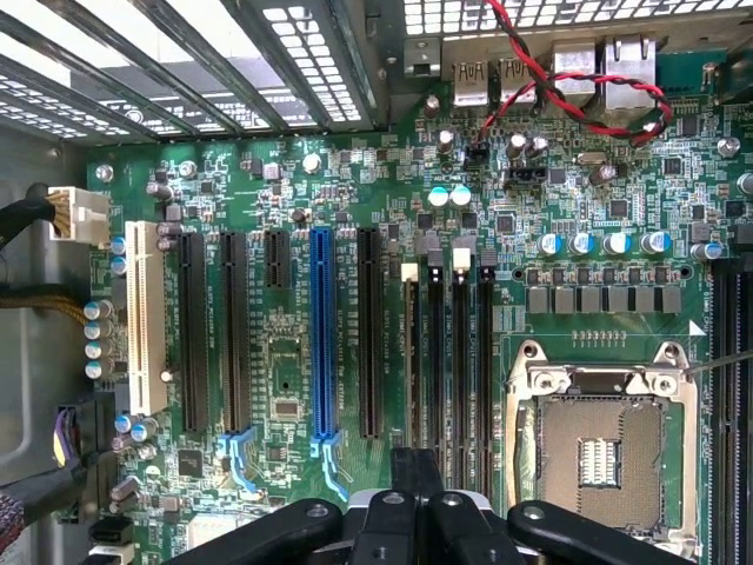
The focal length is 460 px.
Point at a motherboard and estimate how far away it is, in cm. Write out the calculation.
Location: (318, 303)
Edges: (89, 310), (710, 307)
Size in the image = √((710 - 89)² + (310 - 307)²) = 621 px
Real size ≈ 27.0 cm
Distance from the camera = focal length × real size / size in the image = 460 × 27.0 / 621 = 20.0 cm
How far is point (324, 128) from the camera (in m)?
0.20
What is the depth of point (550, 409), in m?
0.20
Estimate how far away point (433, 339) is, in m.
0.20
